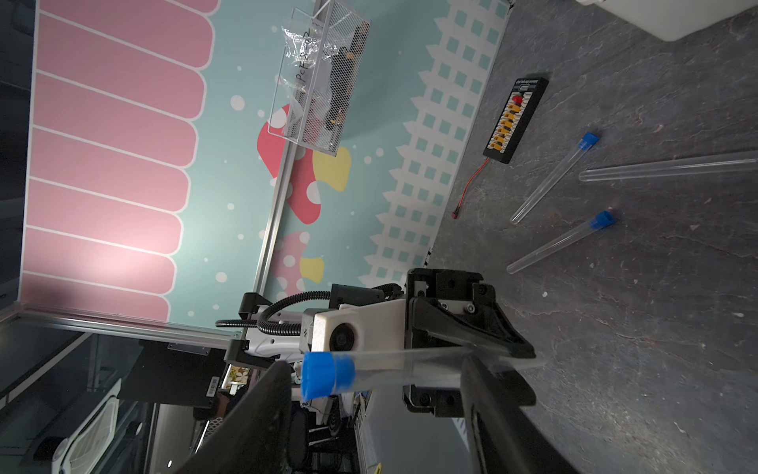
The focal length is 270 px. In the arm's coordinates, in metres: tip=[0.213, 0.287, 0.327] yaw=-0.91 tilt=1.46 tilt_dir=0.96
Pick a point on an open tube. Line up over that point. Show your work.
Open tube: pixel (668, 168)
Spot straight below the gripper: right of the picture
Gap right in the picture ≈ 0.065 m, ignoring height (the point only appears left of the landing spot because of the viewpoint)
Gap up in the picture ≈ 0.211 m
Picture right, in the arm's axes = (cos(yaw), sin(yaw)) = (cos(-0.91), sin(-0.91)) = (0.614, -0.790)
Picture up, in the arm's axes = (-sin(yaw), cos(yaw)) = (0.790, 0.614)
Move = gap right · picture right + gap up · picture up = 0.065 · (0.614, -0.790) + 0.211 · (0.790, 0.614) = (0.207, 0.078) m
Goal = tip + move = (0.213, 0.287) + (0.207, 0.078) = (0.420, 0.365) m
Distance to move = √(0.207² + 0.078²) = 0.221 m
Already lined up (within 0.02 m)? 0.221 ≥ 0.02, so no
